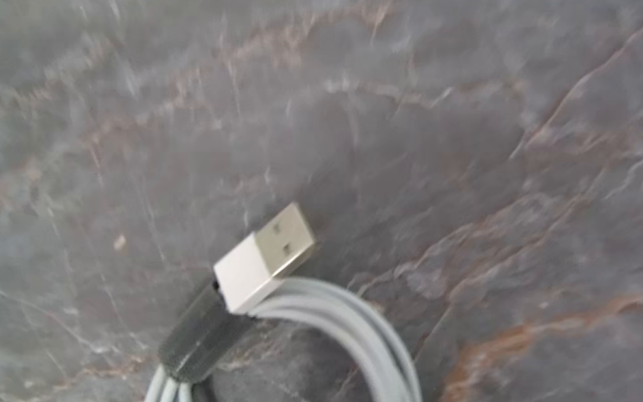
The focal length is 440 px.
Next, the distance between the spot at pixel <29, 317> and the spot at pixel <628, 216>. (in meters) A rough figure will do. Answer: approx. 0.17 meters
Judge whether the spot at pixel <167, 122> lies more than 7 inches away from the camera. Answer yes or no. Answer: no
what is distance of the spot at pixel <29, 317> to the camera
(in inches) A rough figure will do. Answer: approx. 5 inches
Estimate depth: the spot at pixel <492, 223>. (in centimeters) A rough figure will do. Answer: approx. 11 centimeters
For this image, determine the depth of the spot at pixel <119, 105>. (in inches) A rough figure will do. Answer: approx. 5 inches
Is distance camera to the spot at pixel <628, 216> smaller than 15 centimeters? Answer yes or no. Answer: yes
